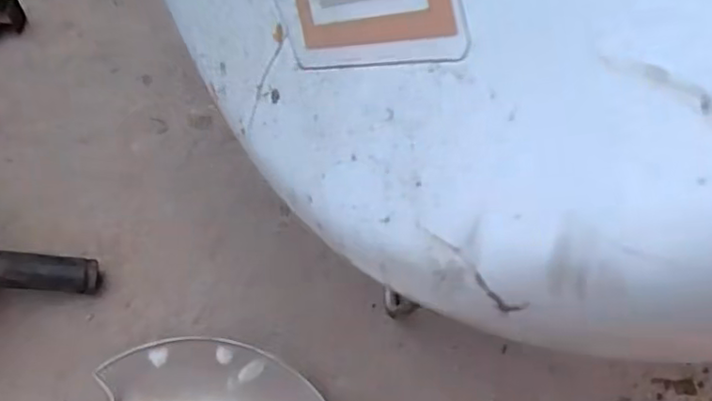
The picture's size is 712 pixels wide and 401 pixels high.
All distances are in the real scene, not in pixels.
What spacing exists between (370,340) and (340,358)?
0.095 feet

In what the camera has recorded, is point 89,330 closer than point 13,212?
Yes

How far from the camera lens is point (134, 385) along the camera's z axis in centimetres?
48.4

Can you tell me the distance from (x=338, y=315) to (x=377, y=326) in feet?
0.11

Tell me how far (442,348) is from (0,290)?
1.175 ft

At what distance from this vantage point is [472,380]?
1.718 feet

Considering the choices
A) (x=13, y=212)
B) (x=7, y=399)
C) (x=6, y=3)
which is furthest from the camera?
(x=6, y=3)

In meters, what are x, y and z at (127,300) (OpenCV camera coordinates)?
(-0.196, 0.086, 0.531)

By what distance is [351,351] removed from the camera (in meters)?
0.52

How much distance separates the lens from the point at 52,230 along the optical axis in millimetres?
557

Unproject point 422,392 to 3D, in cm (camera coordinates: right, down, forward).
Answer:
(5.2, 15.4, 51.7)

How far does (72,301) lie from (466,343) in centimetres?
32.7

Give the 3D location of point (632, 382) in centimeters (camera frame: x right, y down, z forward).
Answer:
(22.4, 14.9, 54.1)

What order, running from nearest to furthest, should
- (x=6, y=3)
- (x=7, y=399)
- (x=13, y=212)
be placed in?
(x=7, y=399)
(x=13, y=212)
(x=6, y=3)

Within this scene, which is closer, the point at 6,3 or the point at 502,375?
the point at 502,375

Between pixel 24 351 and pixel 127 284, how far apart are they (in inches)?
3.76

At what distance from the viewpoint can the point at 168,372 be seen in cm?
49.2

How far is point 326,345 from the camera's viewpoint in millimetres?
523

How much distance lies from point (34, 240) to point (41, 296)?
0.07m

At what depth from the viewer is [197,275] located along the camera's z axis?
21.34 inches

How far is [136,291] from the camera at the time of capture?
0.54 m

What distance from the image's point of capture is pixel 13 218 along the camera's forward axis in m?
0.56
